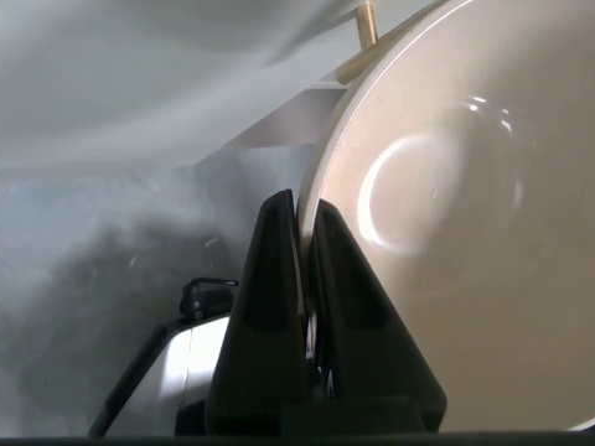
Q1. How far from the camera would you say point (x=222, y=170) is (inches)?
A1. It's 29.1in away.

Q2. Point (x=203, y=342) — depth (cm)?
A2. 52.4cm.

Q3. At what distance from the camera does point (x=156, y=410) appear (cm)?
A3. Estimated at 49.5cm.

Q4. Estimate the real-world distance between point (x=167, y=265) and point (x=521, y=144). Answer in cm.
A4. 61.7cm

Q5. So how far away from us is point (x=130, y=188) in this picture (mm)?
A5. Roughly 657mm.

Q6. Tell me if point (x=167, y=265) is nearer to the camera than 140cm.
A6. Yes.

